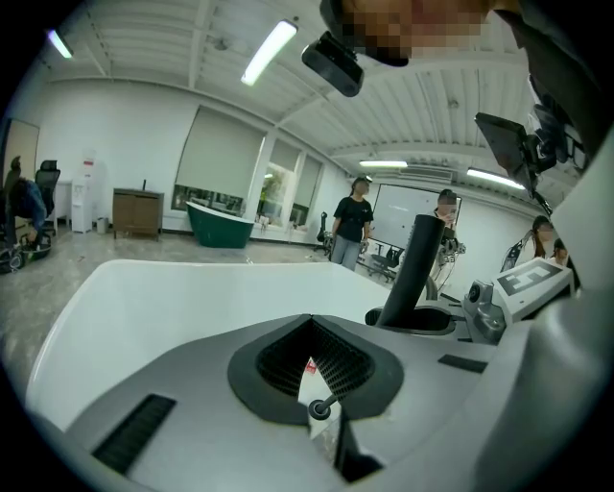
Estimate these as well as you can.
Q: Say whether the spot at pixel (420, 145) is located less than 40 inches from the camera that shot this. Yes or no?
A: no
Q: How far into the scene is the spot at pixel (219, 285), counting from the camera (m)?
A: Depth: 0.601 meters.
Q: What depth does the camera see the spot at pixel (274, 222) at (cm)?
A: Close to 366.6 centimeters.
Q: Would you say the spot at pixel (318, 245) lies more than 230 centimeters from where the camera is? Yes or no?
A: yes
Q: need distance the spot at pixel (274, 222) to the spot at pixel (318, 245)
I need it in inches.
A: I'd say 64.3 inches.
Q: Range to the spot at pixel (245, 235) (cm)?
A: Looks like 243.4 centimeters.
